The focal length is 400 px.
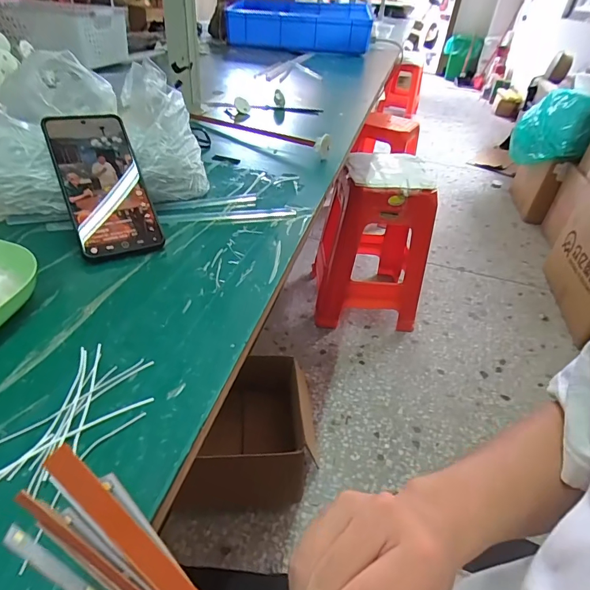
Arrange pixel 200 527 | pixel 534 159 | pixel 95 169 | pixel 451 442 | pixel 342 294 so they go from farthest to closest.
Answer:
pixel 534 159 > pixel 342 294 > pixel 451 442 > pixel 200 527 > pixel 95 169

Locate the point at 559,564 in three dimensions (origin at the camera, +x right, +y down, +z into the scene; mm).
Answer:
(152, 156, 232)

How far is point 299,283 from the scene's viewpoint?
1.694 meters

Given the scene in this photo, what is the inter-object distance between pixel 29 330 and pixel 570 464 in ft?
1.387

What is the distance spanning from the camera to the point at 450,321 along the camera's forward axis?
1.569 m

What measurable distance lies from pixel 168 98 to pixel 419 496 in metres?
0.482

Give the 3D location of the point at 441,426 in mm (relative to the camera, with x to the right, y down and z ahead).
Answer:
(428, 386, 1176)

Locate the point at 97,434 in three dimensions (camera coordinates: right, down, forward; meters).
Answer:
(-0.121, 0.085, 0.246)

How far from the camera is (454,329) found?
153.5 centimetres

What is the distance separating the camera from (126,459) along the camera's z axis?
9.35 inches

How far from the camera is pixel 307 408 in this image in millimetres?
1144

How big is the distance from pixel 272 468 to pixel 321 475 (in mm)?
175

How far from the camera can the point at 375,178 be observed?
124.3 centimetres

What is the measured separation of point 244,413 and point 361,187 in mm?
732

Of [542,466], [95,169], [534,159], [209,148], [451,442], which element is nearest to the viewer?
[542,466]

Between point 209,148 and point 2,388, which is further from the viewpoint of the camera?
point 209,148

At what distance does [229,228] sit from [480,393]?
1.141 m

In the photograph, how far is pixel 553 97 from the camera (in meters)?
2.166

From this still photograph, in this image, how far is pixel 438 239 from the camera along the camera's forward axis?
203.3 centimetres

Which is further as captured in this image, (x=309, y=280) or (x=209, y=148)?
(x=309, y=280)

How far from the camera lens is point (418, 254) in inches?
51.65

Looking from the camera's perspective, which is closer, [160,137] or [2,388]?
[2,388]

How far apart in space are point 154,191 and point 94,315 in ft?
0.629
